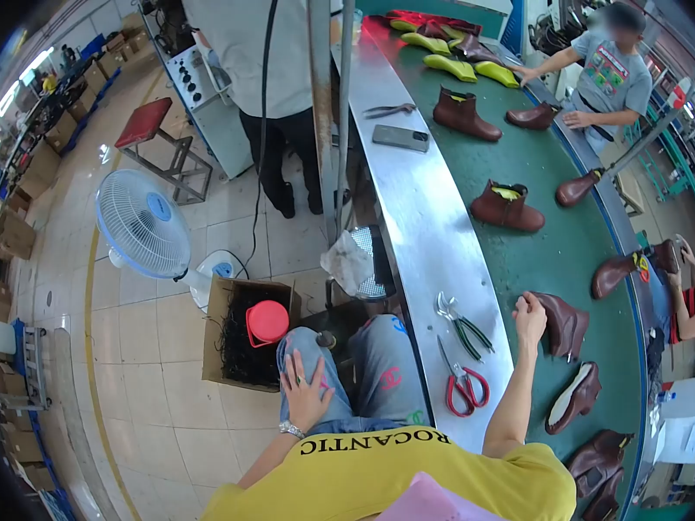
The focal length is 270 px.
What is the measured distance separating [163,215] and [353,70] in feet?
3.008

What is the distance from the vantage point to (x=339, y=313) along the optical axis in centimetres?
133.0

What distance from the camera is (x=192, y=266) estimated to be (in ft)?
4.450

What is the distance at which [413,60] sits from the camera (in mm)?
981

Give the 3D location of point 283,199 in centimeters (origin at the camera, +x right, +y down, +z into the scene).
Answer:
(-33.7, -32.2, 135.4)

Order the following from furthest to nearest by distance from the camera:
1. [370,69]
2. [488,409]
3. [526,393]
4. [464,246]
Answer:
[370,69] → [464,246] → [488,409] → [526,393]

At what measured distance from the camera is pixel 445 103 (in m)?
0.712

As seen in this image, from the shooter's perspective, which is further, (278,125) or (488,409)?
(278,125)

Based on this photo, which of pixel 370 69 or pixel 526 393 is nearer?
pixel 526 393

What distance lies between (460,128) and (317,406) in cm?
92.7

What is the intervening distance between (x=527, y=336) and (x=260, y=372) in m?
1.028

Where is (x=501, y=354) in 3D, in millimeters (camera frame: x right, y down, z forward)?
(362, 222, 528)

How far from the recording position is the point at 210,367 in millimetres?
916

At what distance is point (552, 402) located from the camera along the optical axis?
0.487 metres

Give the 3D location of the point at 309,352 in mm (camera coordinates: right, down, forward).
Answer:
(-85, 200, 556)

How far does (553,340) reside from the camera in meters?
0.537

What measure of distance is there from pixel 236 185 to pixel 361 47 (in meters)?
1.110

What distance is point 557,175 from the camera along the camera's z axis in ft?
2.464

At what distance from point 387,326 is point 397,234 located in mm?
222

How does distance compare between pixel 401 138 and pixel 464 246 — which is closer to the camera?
pixel 464 246

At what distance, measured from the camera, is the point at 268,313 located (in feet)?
2.907

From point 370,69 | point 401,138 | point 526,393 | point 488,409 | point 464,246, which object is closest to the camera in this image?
point 526,393

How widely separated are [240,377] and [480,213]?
1129 millimetres
